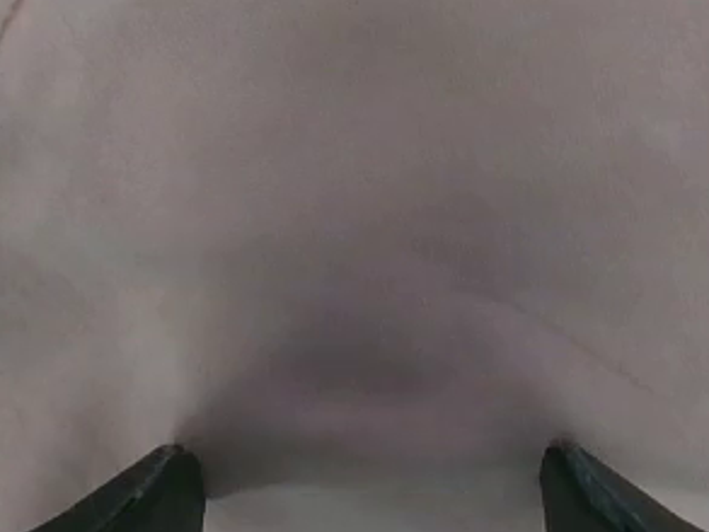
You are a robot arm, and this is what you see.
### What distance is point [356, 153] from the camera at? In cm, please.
13.5 cm

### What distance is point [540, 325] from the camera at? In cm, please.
14.4 cm

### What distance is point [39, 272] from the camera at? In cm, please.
14.2 cm

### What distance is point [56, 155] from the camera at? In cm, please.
13.5 cm

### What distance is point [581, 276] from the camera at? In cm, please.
14.1 cm

